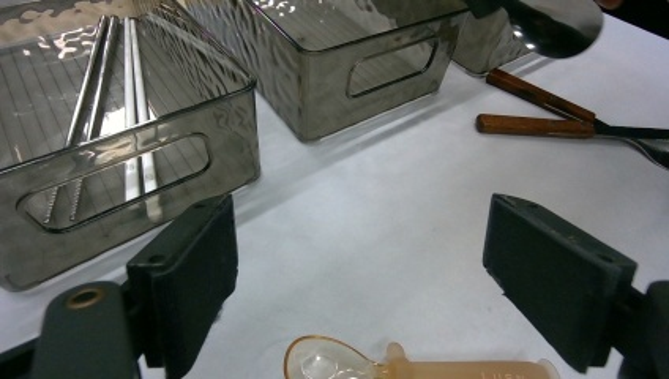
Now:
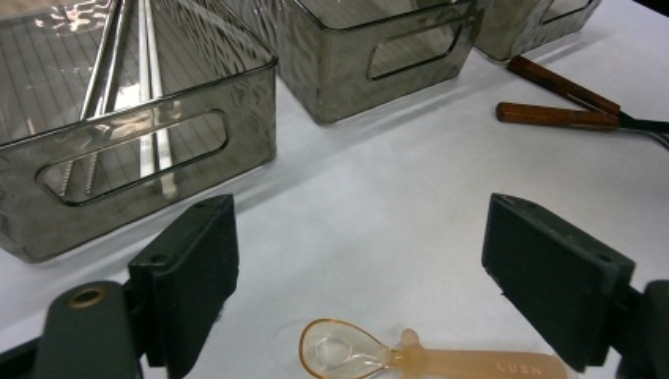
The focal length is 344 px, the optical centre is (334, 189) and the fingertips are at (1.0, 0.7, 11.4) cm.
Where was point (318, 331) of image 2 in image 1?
[302, 349]
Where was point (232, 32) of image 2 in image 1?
[215, 56]
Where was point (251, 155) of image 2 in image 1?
[236, 175]
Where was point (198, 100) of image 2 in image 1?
[180, 123]
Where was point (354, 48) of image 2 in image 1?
[332, 67]
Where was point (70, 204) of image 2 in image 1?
[52, 231]
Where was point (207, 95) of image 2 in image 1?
[189, 118]
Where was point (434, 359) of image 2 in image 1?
[420, 372]
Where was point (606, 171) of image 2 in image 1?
[585, 177]
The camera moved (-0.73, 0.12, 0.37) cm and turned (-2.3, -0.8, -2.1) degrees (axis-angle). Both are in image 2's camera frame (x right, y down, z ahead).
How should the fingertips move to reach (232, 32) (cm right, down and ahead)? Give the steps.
Same point in image 1: (215, 56)
Lens distortion: small
Without the rotation = (215, 56) rotated by (2.3, 0.8, 2.1) degrees = (224, 36)
Disparity in x = 224 - 232 = -8 px, too small to triangulate
Depth by eye ≈ 20.7 cm
Right of the camera ≈ -6.2 cm
Down from the camera ≈ -9.6 cm
From the fingertips = (right, down, depth) - fingertips = (-6.2, -9.6, 20.7) - (1.0, 0.7, 11.4) = (-7.2, -10.3, 9.3) cm
Would the fingertips close on that exact spot? no
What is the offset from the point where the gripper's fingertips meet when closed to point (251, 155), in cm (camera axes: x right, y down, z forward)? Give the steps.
Same point in image 1: (236, 175)
Lens distortion: small
Without the rotation = (236, 175) rotated by (2.3, 0.8, 2.1) degrees = (242, 158)
Disparity in x = 242 - 251 = -9 px, too small to triangulate
Depth by eye ≈ 21.4 cm
Right of the camera = (x - centre x) · depth / focal length = (251 - 334) · 21.4 / 344 = -5.2 cm
Down from the camera = (y - centre y) · depth / focal length = (155 - 189) · 21.4 / 344 = -2.1 cm
From the fingertips = (right, down, depth) - fingertips = (-5.2, -2.1, 21.4) - (1.0, 0.7, 11.4) = (-6.2, -2.8, 10.0) cm
Would the fingertips close on that exact spot? no
